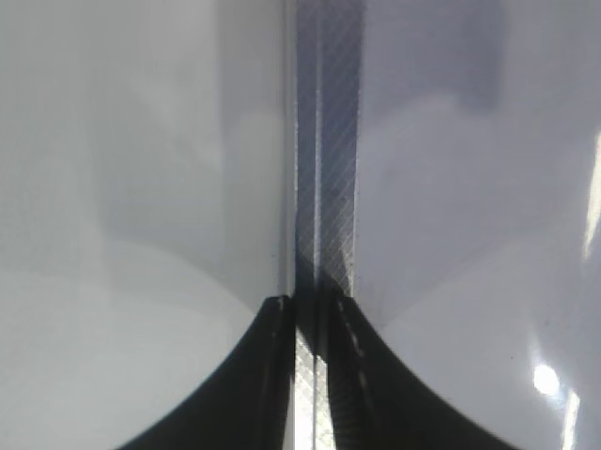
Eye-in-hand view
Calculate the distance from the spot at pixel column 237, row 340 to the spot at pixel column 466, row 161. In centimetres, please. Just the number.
8.6
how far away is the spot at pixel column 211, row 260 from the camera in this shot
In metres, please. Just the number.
0.131
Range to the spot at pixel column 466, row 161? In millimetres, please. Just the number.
133
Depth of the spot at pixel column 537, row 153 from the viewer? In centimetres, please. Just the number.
13.6
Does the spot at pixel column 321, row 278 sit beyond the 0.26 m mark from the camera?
no
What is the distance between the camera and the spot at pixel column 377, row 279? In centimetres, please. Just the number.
13.7
